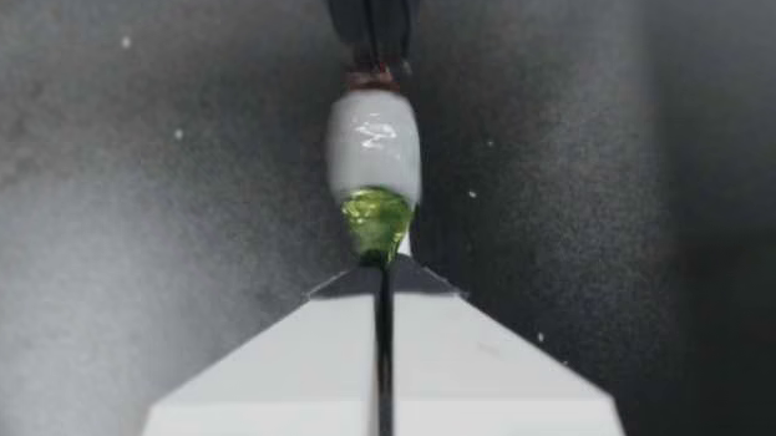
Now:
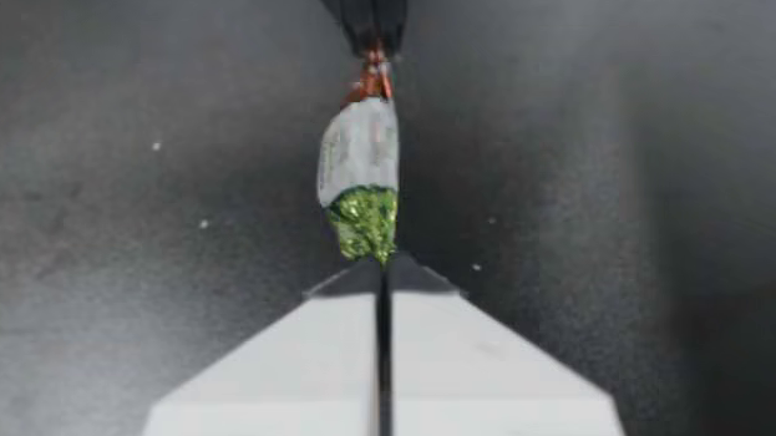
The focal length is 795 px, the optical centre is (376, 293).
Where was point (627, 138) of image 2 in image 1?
[640, 56]
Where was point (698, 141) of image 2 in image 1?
[716, 62]
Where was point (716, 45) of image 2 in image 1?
out of view
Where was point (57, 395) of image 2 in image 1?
[25, 317]
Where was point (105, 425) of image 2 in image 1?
[76, 350]
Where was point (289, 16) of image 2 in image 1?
out of view
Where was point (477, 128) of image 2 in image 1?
[479, 38]
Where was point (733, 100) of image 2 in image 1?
[757, 17]
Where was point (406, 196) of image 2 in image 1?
hidden
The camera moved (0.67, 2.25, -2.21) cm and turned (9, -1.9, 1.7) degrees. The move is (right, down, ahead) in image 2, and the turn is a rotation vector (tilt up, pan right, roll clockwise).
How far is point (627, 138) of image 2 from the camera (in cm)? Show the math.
In image 1: (640, 56)
Lens distortion: small
Without the rotation = (640, 56) rotated by (-9, 1.9, -1.7) degrees = (655, 177)
Disparity in y = 177 - 138 = 39 px
Pixels from centre = 177 - 293 = -116 px
Depth = (focal length · move down - pixels from centre · move ahead) / disparity = (795 · 2.25 - (-116) · (-2.21)) / 39 = (1788.75 - 256.36) / 39 = 1532.39 / 39 = 39.3 cm
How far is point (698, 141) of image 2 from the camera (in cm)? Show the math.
In image 1: (716, 62)
Lens distortion: small
Without the rotation = (716, 62) rotated by (-9, 1.9, -1.7) degrees = (731, 180)
Disparity in y = 180 - 141 = 39 px
Pixels from centre = 180 - 293 = -113 px
Depth = (focal length · move down - pixels from centre · move ahead) / disparity = (795 · 2.25 - (-113) · (-2.21)) / 39 = (1788.75 - 249.73) / 39 = 1539.02 / 39 = 39.5 cm
